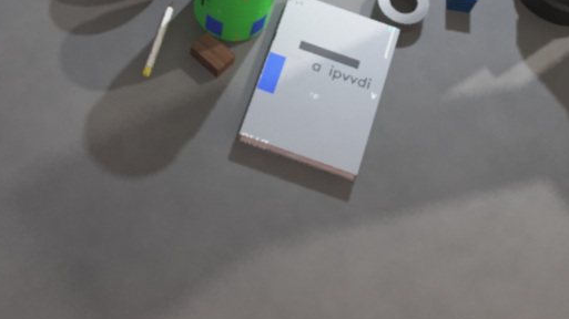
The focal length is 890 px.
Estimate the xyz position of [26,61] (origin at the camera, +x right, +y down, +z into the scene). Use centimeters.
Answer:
(-26.2, -9.9, 89.0)

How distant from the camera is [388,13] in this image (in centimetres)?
96.2

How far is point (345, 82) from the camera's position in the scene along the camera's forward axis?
3.027ft

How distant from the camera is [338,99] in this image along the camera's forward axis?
0.91 m

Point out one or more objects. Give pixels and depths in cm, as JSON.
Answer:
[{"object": "book", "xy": [319, 86], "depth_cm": 91.6}]

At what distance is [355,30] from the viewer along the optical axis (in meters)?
0.95

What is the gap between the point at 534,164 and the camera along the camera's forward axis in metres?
0.94

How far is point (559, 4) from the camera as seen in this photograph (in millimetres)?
985

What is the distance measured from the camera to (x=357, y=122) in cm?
90.7

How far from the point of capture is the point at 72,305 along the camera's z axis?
0.80m

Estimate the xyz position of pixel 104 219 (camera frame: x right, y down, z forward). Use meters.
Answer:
(-0.171, 0.058, 0.840)
